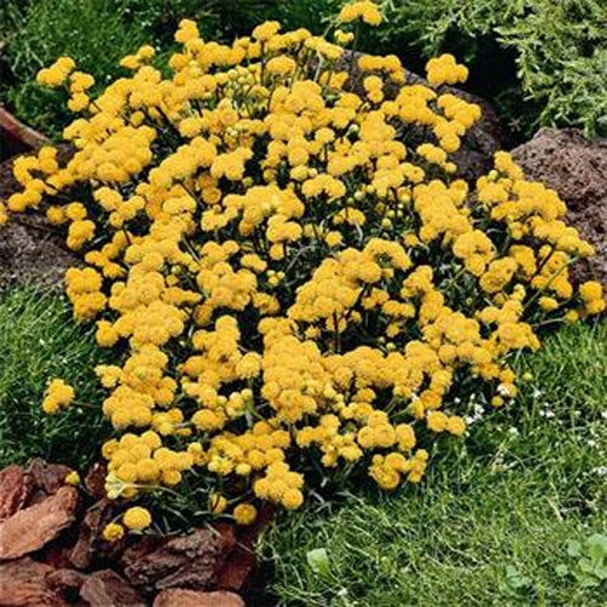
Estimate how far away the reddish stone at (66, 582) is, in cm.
409.4
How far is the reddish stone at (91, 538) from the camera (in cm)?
419.1
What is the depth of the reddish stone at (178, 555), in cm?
405.9
